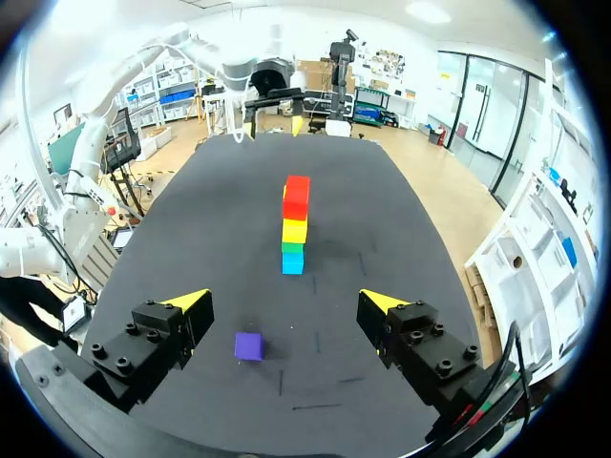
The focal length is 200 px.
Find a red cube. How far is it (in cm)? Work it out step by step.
Pixel: (296, 200)
Edge pixels: (284, 196), (309, 198)
Size in the image = √((309 − 284)² + (198 − 196)²) = 25 px
True size ≈ 3.0 cm
Distance = focal length × true size / size in the image = 200 × 3.0 / 25 = 24.0 cm
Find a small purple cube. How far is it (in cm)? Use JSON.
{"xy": [249, 343], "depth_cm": 19.8}
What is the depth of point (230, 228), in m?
0.37
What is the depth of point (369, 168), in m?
0.56
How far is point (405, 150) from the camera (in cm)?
268.7
